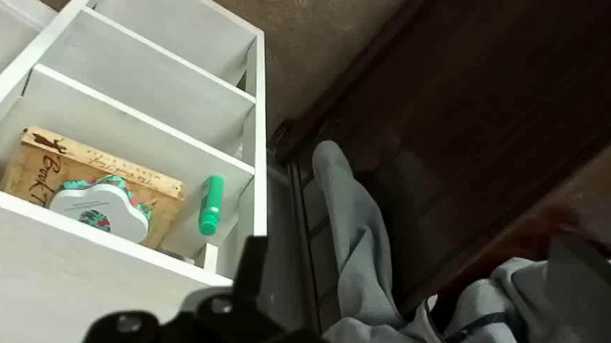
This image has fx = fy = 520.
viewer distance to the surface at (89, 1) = 0.865 m
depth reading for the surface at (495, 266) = 0.595 m
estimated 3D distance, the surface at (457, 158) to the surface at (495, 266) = 0.189 m
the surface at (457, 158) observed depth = 0.733 m
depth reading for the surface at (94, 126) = 0.667 m
